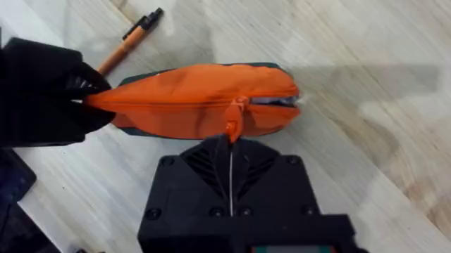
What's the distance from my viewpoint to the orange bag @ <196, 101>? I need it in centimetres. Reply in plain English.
Along the camera's viewing axis, the orange bag @ <196, 101> is 23.4 cm out.
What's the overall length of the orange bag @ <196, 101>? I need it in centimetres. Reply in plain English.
The true length of the orange bag @ <196, 101>, not its pixel size, is 19.5 cm.
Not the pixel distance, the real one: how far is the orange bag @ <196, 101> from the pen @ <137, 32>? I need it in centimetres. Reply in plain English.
A straight line from the orange bag @ <196, 101> to the pen @ <137, 32> would be 15.2 cm long.
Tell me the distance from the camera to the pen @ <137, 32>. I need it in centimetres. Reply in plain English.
From the viewpoint of this photo, the pen @ <137, 32> is 31.9 cm away.
